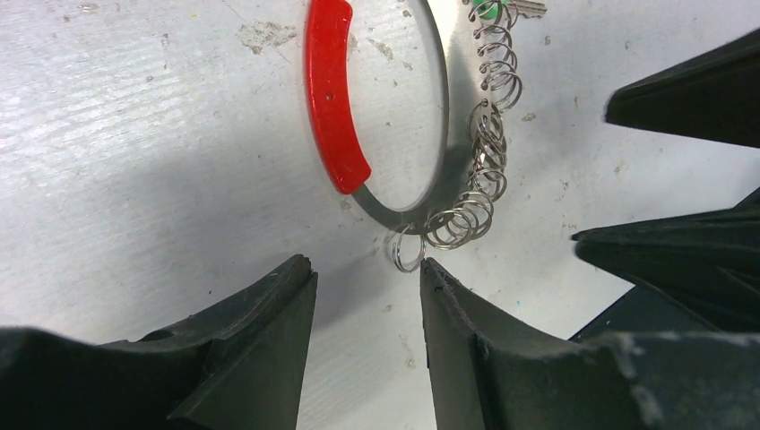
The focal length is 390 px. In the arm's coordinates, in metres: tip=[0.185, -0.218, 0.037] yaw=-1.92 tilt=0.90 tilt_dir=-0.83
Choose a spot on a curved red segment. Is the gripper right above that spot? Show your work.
Curved red segment: at (352, 176)
Spot straight below the gripper: (335, 250)
Error right in the image ≈ 0.006 m
Error up in the image ≈ 0.032 m
Image right, in the arm's axes = (cos(yaw), sin(yaw)) = (cos(-1.92), sin(-1.92)) = (-0.342, -0.940)
Image up, in the arm's axes = (-sin(yaw), cos(yaw)) = (0.940, -0.342)
Move = error right * image right + error up * image up = 0.006 * (-0.342, -0.940) + 0.032 * (0.940, -0.342) = (0.028, -0.017) m
Target = tip + move = (0.185, -0.218) + (0.028, -0.017) = (0.213, -0.235) m
Length of the move = sqrt(0.028^2 + (-0.017)^2) = 0.033 m
Lined up (within 0.02 m)? 0.033 >= 0.02, so no
